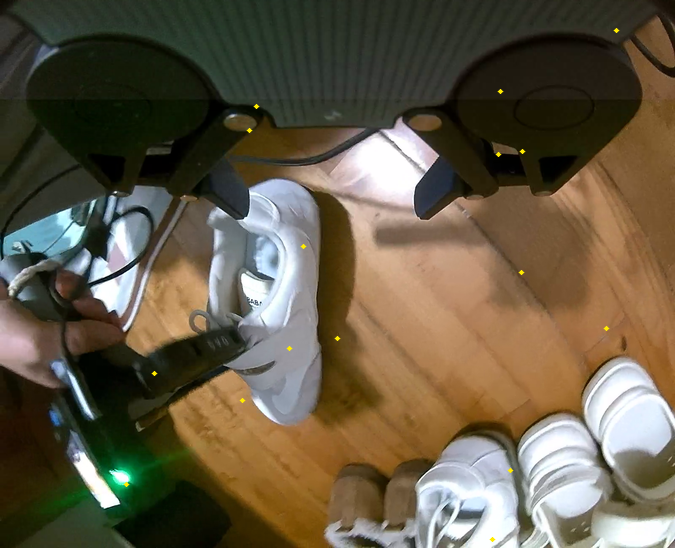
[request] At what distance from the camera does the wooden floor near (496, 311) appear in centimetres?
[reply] 25.9cm
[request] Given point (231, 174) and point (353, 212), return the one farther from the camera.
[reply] point (353, 212)
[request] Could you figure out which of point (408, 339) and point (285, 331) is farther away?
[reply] point (408, 339)
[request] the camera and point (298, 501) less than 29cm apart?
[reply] nope
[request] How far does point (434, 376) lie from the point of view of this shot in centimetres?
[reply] 29.6cm
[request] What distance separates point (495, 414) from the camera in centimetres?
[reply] 27.7cm
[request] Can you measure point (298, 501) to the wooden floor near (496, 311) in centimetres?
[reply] 42.7cm
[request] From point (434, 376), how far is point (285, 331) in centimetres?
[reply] 16.0cm
